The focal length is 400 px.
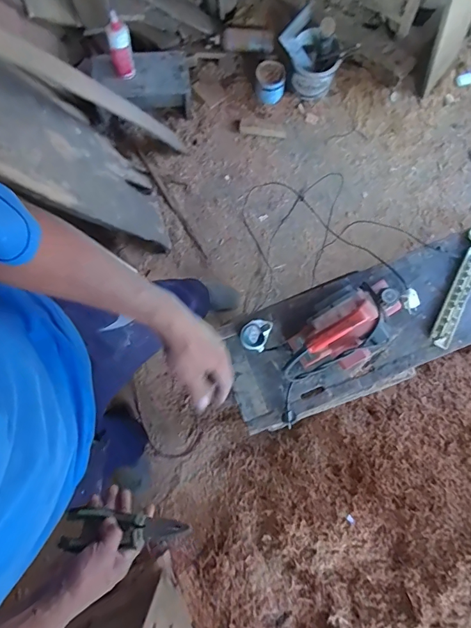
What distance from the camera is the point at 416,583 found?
3.407 ft

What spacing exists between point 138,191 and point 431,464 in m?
1.26

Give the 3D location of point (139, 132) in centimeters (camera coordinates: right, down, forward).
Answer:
(-40.1, -75.8, 162.8)

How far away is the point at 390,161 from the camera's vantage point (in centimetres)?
160.3

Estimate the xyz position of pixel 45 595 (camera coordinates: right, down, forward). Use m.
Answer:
(-0.228, 0.333, 0.491)

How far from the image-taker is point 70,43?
162.8 cm

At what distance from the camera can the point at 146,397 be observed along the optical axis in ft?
4.57

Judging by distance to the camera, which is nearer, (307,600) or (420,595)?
(420,595)

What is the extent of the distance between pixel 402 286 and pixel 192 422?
816 mm

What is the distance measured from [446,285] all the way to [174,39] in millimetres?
1457

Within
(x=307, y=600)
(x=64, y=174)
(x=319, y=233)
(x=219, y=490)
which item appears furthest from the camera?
(x=319, y=233)

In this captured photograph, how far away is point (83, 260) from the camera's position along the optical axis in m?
0.40

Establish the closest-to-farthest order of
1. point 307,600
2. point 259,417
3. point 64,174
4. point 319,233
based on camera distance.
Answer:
point 259,417, point 64,174, point 307,600, point 319,233

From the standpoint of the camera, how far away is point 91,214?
1067 mm

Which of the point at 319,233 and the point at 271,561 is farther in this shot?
the point at 319,233

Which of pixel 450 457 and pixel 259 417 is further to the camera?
pixel 450 457

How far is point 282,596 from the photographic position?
46.44 inches

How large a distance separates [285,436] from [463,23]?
1.63 m

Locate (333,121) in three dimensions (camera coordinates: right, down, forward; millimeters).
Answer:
(404, -804, 1643)

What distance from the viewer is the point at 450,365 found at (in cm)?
131.9

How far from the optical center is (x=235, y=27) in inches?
62.44

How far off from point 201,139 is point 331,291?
102.3 centimetres

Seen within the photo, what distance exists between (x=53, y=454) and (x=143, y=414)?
103.2 centimetres
